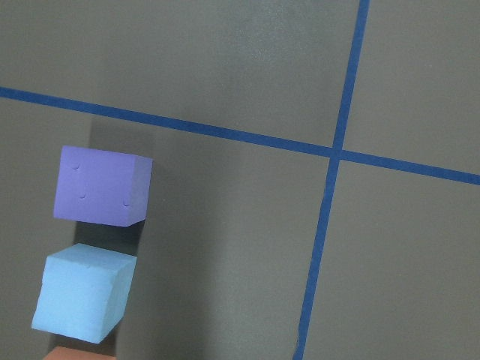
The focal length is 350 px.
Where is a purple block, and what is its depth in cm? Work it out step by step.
Position in the image: (102, 187)
Edges: (58, 181), (148, 193)
Size in pixels = sqrt((148 - 58)^2 + (193 - 181)^2) = 91 px
Physical size: about 7.8 cm
Distance = focal length * physical size / size in pixels = 350 * 7.8 / 91 = 30.0 cm
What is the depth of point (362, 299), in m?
0.35
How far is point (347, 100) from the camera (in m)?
0.35
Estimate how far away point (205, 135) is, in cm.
34.6
